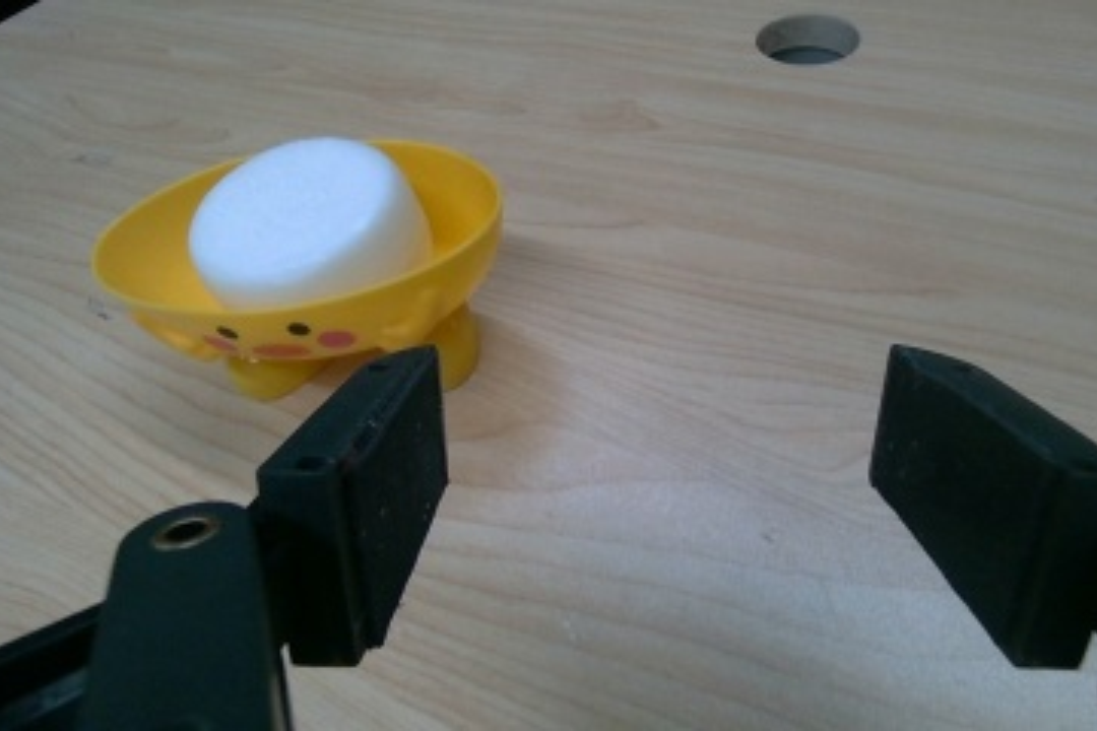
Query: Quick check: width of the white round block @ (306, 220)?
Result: 6.3 centimetres
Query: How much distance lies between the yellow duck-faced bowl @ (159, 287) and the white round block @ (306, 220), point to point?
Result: Roughly 6.4 centimetres.
